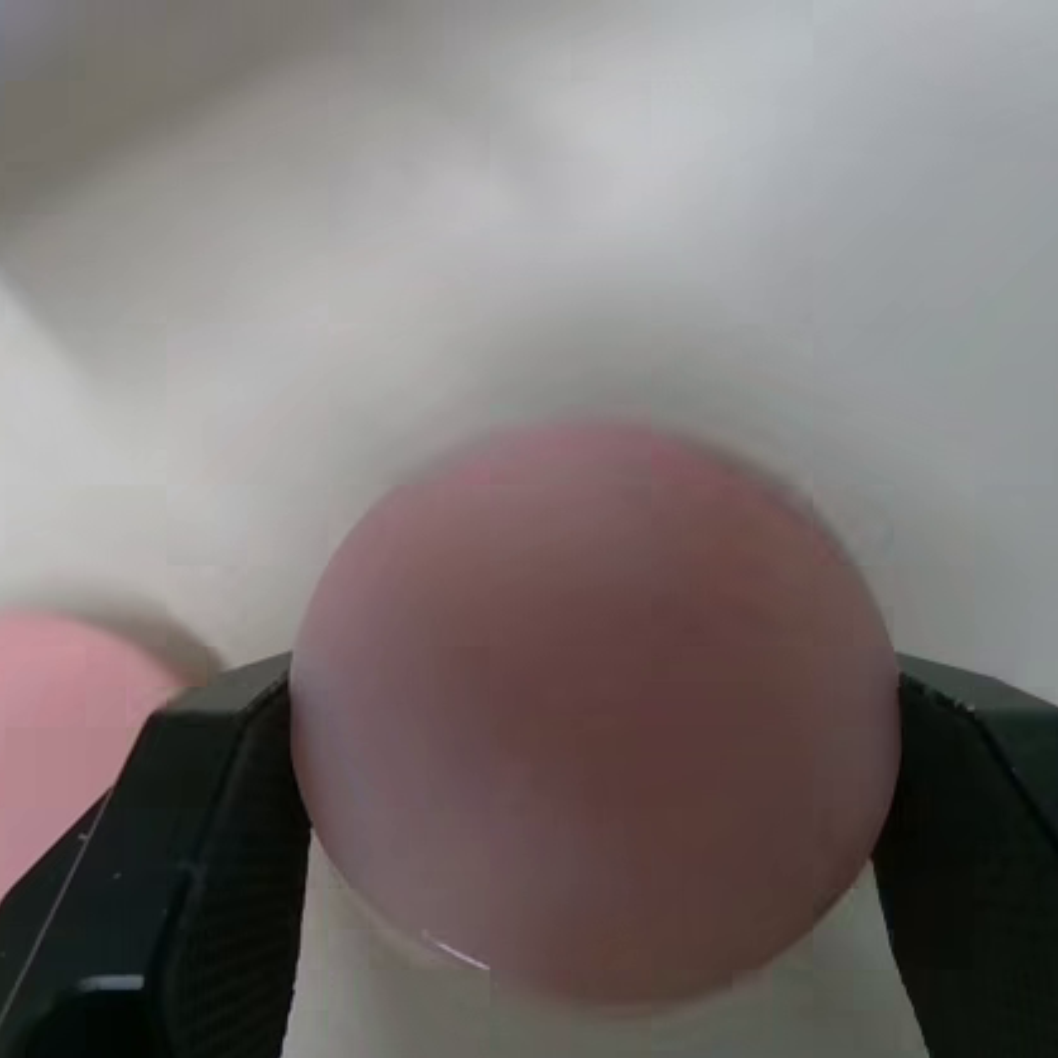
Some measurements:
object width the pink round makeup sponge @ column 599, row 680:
0.049m.
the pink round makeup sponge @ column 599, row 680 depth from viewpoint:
0.077m.
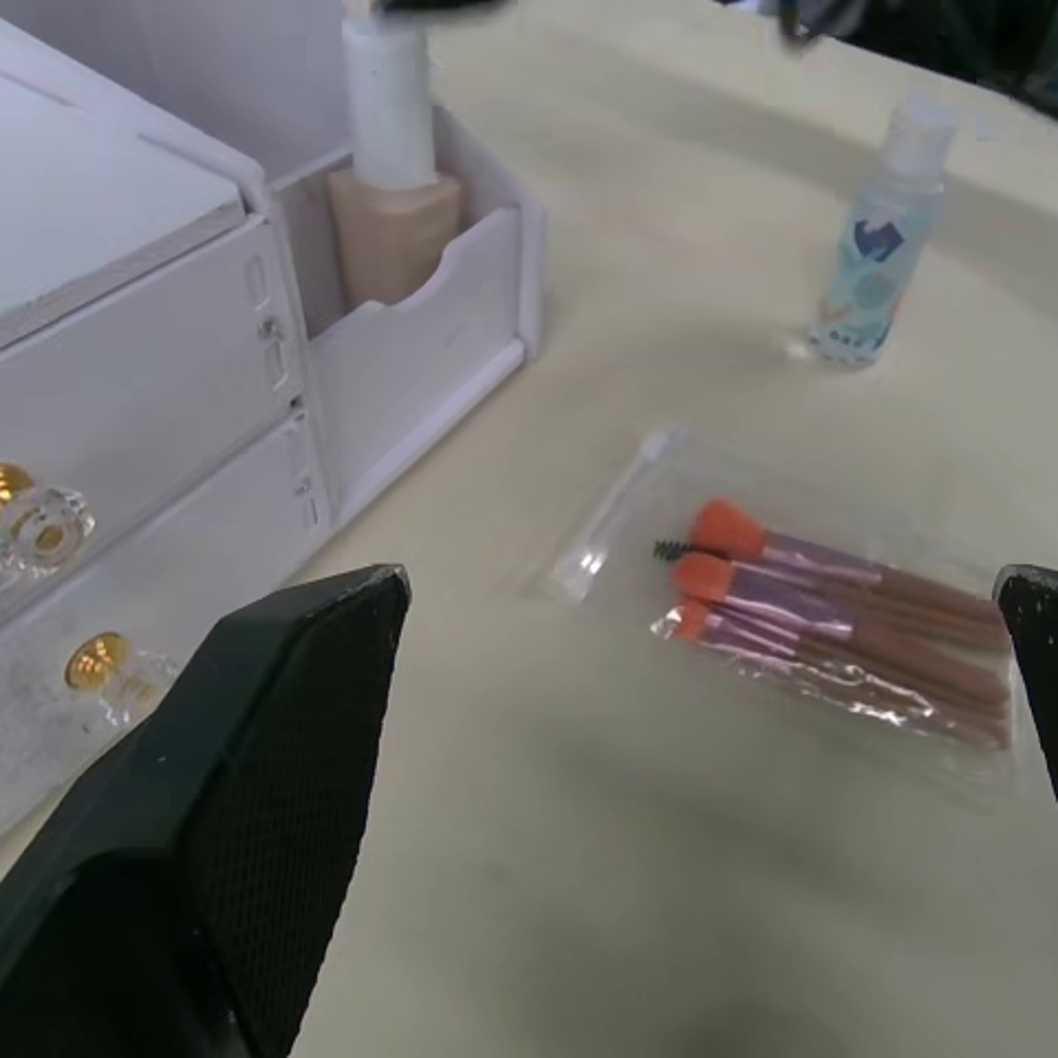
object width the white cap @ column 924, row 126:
0.022m.
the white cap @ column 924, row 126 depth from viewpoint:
0.300m.
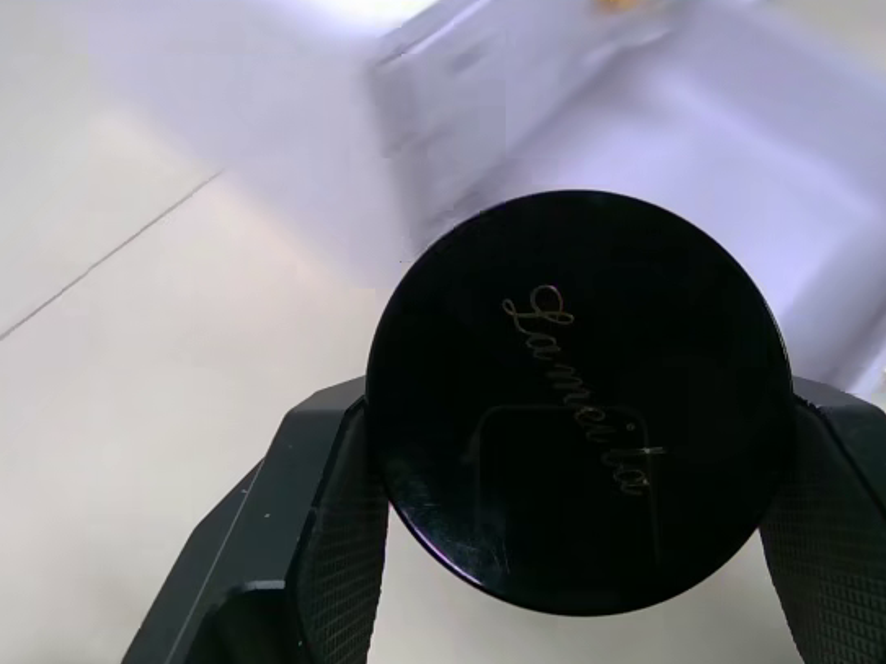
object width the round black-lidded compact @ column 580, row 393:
0.050m.
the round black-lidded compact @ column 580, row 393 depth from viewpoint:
0.077m.
